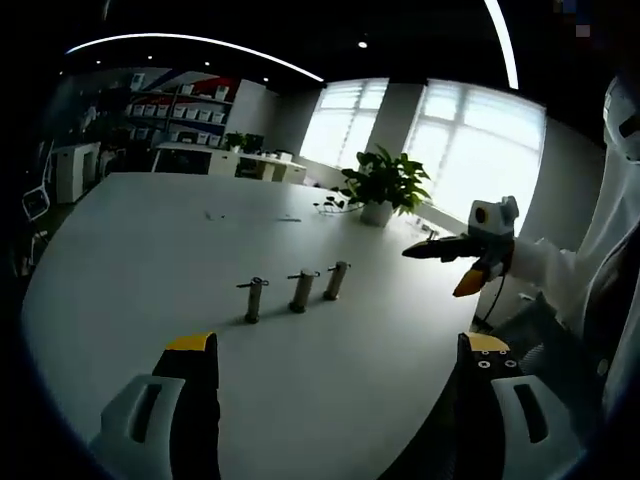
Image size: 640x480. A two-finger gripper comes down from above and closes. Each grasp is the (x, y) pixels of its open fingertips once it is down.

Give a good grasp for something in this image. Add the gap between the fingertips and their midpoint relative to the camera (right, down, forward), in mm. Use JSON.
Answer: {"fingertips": [[324, 284], [350, 277]], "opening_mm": 62, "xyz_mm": [8, 59, 340]}

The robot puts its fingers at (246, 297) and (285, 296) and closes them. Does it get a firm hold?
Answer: No

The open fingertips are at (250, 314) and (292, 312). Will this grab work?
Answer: No

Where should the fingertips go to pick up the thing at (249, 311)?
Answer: [[230, 301], [271, 300]]

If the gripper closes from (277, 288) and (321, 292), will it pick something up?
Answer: Yes

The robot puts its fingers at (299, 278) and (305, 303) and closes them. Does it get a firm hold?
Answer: Yes

